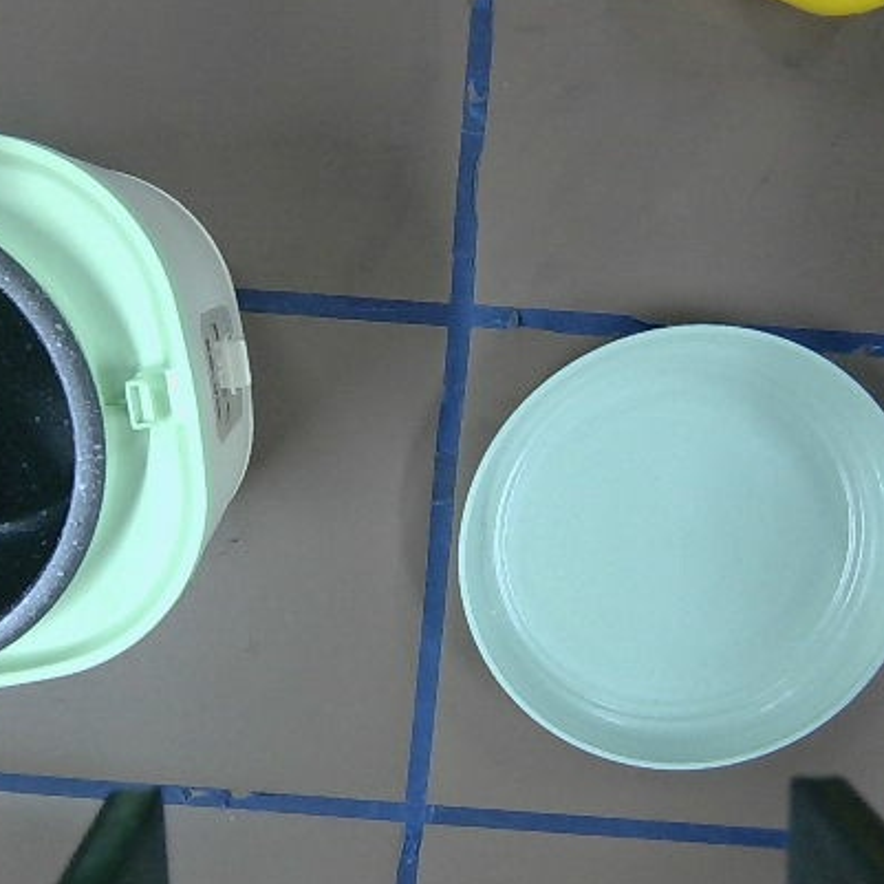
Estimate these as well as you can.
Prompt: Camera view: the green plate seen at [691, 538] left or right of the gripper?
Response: Right

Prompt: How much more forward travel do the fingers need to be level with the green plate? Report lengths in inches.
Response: 11.8in

